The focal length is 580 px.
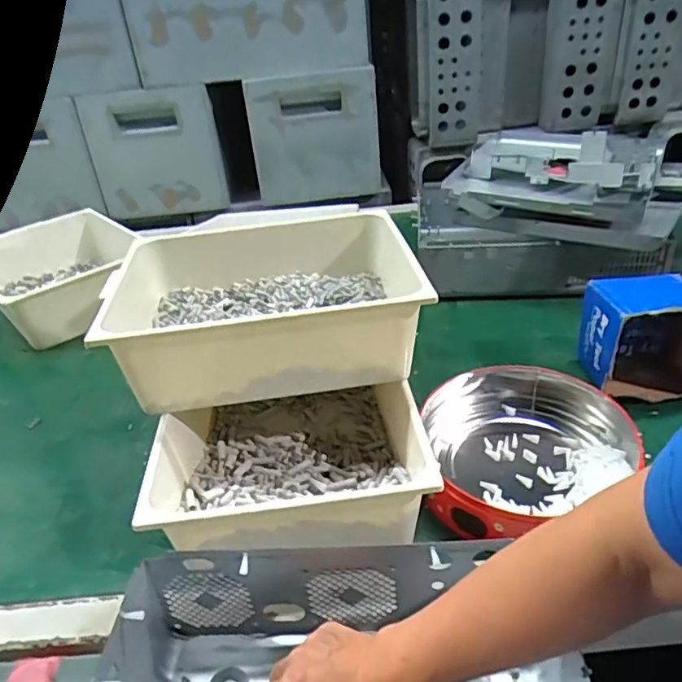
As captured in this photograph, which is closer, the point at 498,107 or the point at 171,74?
the point at 171,74

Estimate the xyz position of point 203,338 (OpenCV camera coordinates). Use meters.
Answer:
(-0.137, -0.003, 0.580)

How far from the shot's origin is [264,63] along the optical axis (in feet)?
3.771

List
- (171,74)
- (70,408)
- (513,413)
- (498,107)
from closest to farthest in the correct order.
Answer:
(513,413) < (70,408) < (171,74) < (498,107)

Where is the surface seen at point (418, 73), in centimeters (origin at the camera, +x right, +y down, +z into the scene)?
(16.7, -57.5, 125.7)

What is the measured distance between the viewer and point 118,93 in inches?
46.97

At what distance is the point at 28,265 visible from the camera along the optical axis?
1.125m

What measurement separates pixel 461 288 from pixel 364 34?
523 mm

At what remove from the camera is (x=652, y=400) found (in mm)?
767

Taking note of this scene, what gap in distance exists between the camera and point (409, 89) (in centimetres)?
132.9

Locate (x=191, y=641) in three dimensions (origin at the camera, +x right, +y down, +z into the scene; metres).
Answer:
(-0.133, 0.267, 0.519)

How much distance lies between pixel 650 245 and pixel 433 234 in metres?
0.406

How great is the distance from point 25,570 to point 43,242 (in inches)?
28.60

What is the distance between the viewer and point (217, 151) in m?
1.296

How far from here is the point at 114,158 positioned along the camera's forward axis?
4.148ft

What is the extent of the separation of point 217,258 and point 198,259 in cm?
2.6

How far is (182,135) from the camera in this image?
1.256m

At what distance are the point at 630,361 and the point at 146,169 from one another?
104.2 cm

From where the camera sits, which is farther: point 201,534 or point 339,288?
point 339,288

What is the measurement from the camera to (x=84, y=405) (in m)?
0.841

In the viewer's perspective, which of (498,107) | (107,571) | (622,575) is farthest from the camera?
(498,107)

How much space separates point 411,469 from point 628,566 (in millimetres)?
316
